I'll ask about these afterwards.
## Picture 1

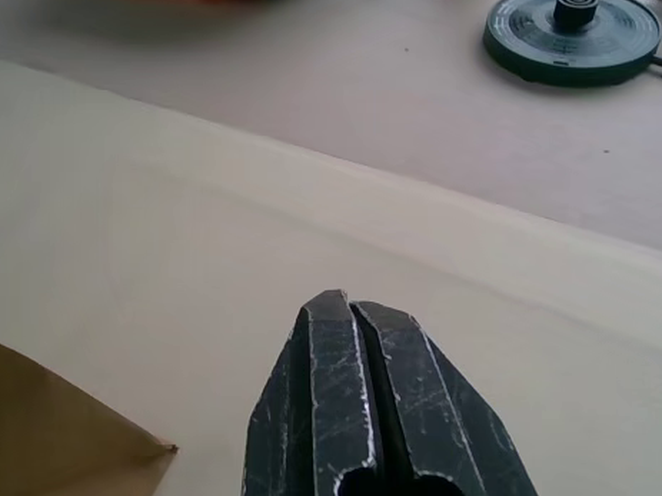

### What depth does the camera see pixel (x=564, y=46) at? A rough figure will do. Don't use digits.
thirty-seven centimetres

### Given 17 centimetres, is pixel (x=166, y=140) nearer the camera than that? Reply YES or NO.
NO

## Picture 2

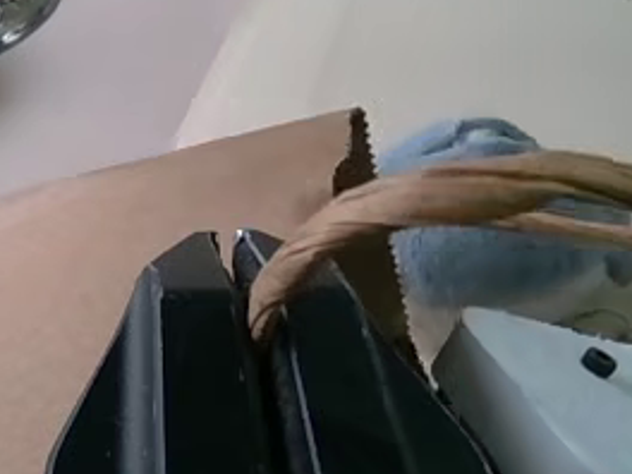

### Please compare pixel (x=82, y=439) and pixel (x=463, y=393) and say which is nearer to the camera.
pixel (x=82, y=439)

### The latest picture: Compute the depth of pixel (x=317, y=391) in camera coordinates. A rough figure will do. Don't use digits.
seven centimetres

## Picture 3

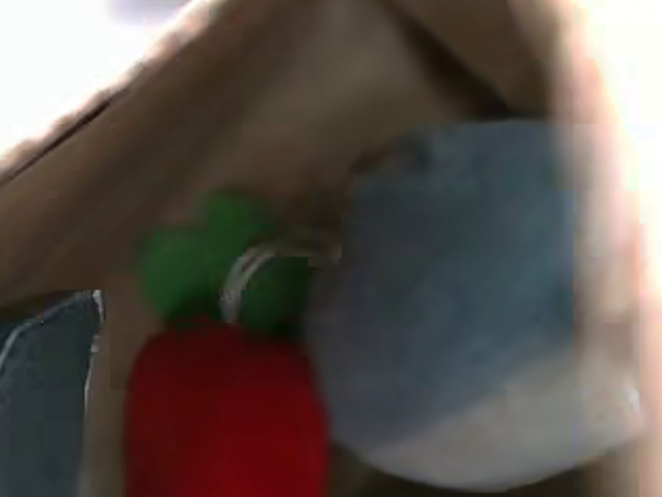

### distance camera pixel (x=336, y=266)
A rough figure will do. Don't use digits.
sixteen centimetres

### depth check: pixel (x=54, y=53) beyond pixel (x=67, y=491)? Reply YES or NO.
YES

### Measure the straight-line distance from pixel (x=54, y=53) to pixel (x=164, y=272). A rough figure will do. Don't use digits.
twenty-four centimetres

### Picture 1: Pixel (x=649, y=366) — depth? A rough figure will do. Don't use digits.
twenty-four centimetres

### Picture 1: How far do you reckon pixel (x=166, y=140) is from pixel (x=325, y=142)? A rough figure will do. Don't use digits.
ten centimetres

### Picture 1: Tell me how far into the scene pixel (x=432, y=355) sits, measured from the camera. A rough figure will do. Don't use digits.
seven centimetres

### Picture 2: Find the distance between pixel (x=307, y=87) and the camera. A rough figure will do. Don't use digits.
forty-seven centimetres

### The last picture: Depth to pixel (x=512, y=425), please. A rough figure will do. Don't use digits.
fourteen centimetres

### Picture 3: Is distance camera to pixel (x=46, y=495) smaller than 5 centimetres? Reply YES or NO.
NO

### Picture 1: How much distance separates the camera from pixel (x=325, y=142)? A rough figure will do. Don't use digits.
thirty-five centimetres

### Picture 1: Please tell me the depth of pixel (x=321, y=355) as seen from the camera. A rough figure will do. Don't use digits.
seven centimetres

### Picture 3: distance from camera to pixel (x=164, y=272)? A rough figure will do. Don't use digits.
sixteen centimetres

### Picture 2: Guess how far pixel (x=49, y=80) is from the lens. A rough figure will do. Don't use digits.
fifty-one centimetres

